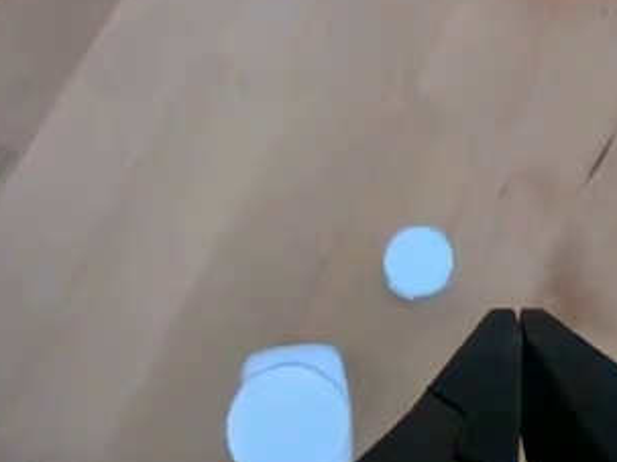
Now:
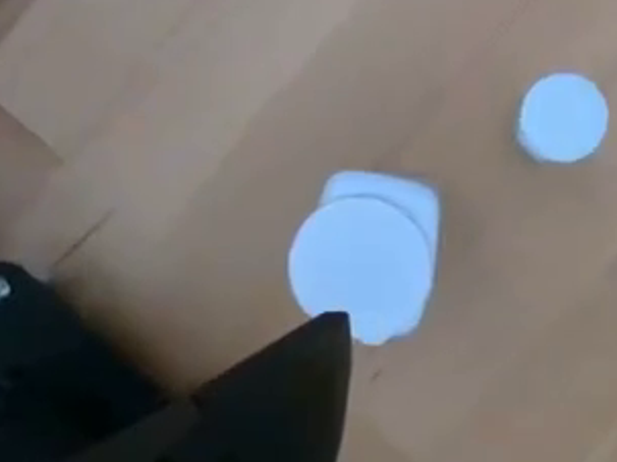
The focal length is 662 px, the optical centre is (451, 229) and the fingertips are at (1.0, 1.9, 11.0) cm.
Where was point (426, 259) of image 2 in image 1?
[341, 401]
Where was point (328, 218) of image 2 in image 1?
[252, 392]
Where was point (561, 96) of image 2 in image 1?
[412, 247]
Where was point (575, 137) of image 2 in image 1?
[432, 273]
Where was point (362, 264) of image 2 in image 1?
[289, 420]
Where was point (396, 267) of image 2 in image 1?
[317, 414]
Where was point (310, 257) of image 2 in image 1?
[244, 428]
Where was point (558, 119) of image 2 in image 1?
[416, 263]
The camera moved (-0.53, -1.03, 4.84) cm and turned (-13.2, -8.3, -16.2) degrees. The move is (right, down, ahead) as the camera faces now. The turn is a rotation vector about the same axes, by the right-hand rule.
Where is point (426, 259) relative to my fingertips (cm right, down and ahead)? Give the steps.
In image 1: (341, 401)
Lens distortion: small
Corrected for the turn = (341, 401) rotated by (13.2, 8.3, 16.2) degrees = (418, 223)
Disparity in y = 223 - 259 = -36 px
Pixels from centre = 223 - 229 = -6 px
Depth = (focal length * move down - pixels from centre * move ahead) / disparity = (662 * (-1.03) - (-6) * 4.84) / (-36) = (-681.86 - (-29.04)) / (-36) = -652.82 / (-36) = 18.1 cm
Right of the camera = (x - centre x) * depth / focal length = (426 - 451) * 18.1 / 662 = -0.7 cm
Down from the camera = (y - centre y) * depth / focal length = (259 - 229) * 18.1 / 662 = 0.8 cm
Offset = (right, down, depth) - fingertips = (-0.7, 0.8, 18.1) - (1.0, 1.9, 11.0) = (-1.7, -1.1, 7.1) cm
Between the fingers? no
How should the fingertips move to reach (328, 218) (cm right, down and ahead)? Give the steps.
In image 1: (252, 392)
Lens distortion: small
Corrected for the turn = (252, 392) rotated by (13.2, 8.3, 16.2) degrees = (341, 190)
Disparity in y = 190 - 218 = -28 px
Pixels from centre = 190 - 229 = -39 px
Depth = (focal length * move down - pixels from centre * move ahead) / disparity = (662 * (-1.03) - (-39) * 4.84) / (-28) = (-681.86 - (-188.76)) / (-28) = -493.1 / (-28) = 17.6 cm
Right of the camera = (x - centre x) * depth / focal length = (328 - 451) * 17.6 / 662 = -3.3 cm
Down from the camera = (y - centre y) * depth / focal length = (218 - 229) * 17.6 / 662 = -0.3 cm
Offset = (right, down, depth) - fingertips = (-3.3, -0.3, 17.6) - (1.0, 1.9, 11.0) = (-4.3, -2.2, 6.6) cm
Between the fingers? no
